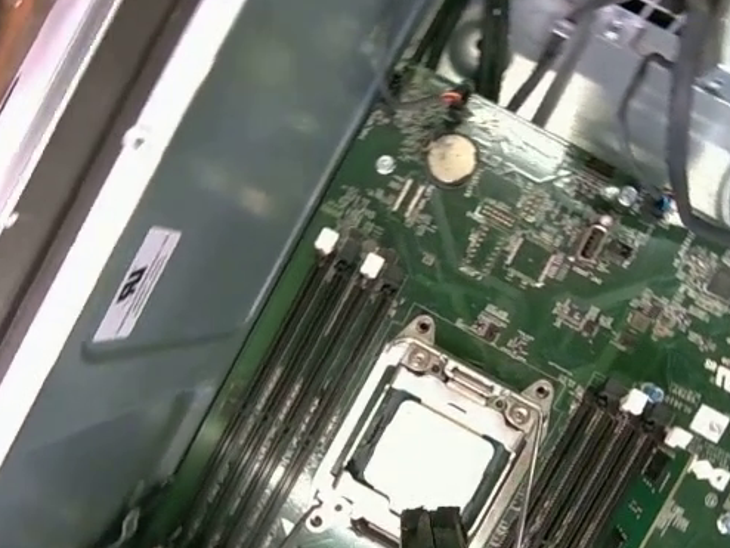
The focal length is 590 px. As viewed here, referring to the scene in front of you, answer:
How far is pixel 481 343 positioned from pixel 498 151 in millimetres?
80

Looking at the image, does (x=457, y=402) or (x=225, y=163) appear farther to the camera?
(x=457, y=402)

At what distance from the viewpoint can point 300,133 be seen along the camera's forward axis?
19.4 cm

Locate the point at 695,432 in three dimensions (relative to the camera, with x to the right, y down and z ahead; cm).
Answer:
(13.6, 6.5, 23.0)

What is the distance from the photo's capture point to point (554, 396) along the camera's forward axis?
237mm

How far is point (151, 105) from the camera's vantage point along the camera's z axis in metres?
0.101

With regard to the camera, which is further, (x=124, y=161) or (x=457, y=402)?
(x=457, y=402)

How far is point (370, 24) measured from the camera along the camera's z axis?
202 mm

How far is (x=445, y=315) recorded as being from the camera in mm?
243

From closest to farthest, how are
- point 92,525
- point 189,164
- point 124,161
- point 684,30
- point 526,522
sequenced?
point 124,161
point 189,164
point 684,30
point 92,525
point 526,522

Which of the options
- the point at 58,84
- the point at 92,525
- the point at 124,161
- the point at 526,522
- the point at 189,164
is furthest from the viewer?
the point at 58,84

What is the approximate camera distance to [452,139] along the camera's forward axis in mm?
240

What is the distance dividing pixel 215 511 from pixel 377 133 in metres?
0.174

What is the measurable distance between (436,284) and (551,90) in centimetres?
10.1

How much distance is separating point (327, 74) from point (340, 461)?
5.92 inches

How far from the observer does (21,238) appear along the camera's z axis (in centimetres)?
10.2

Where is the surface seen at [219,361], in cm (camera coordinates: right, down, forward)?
(-5.8, 3.5, 23.6)

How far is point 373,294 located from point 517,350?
64 mm

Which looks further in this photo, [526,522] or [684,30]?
[526,522]

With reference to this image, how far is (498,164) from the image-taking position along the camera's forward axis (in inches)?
9.59

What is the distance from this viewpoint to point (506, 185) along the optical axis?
0.243 metres

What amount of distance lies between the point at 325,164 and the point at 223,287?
0.071m

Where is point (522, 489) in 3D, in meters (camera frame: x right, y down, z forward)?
(0.065, 0.088, 0.233)
